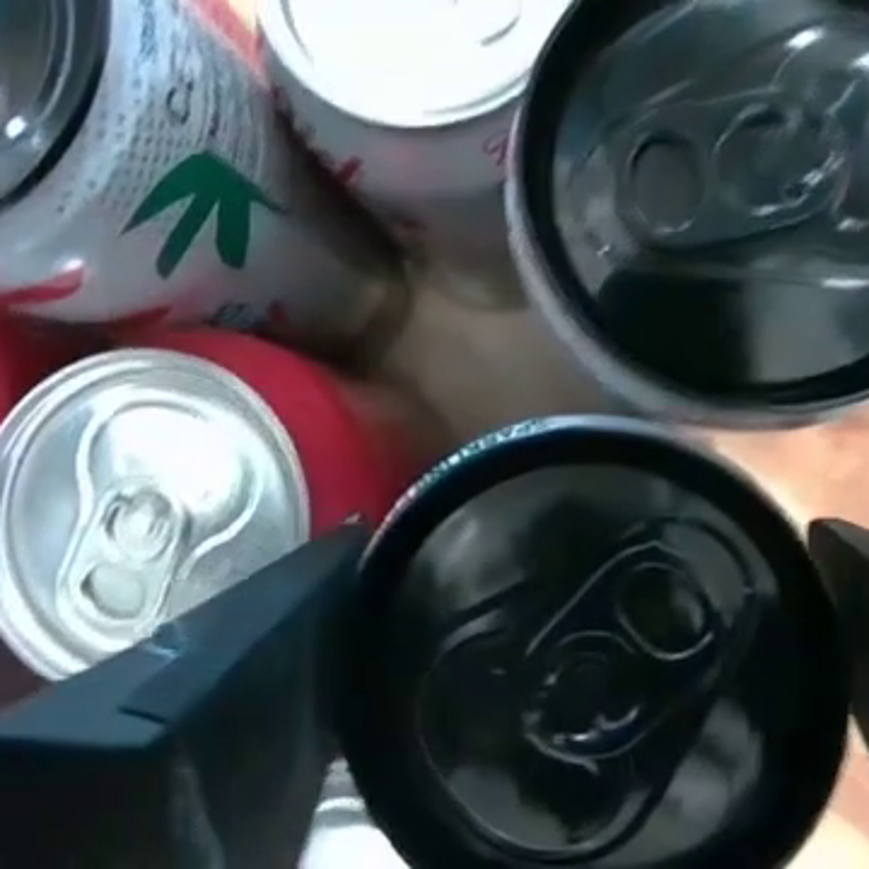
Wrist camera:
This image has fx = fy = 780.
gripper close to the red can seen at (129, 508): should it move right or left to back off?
right
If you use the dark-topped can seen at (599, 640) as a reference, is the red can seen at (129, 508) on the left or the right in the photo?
left
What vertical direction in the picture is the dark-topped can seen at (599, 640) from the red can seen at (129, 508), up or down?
down
